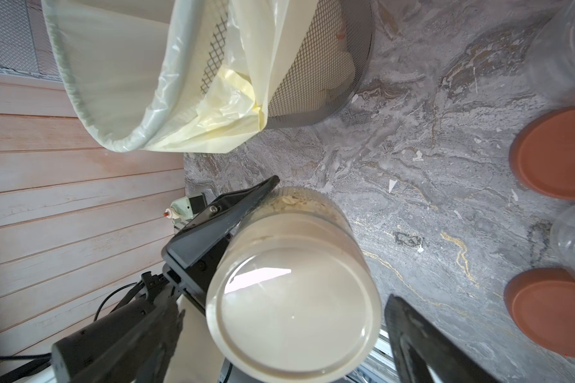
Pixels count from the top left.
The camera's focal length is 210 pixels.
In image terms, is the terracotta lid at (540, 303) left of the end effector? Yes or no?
No

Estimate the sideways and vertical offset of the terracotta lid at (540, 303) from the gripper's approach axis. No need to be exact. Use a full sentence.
It's 11 inches right and 5 inches down in the gripper's frame.

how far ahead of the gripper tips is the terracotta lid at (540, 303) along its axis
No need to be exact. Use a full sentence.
Along the tool axis, the terracotta lid at (540, 303) sits beyond the tool tip by 4 inches.

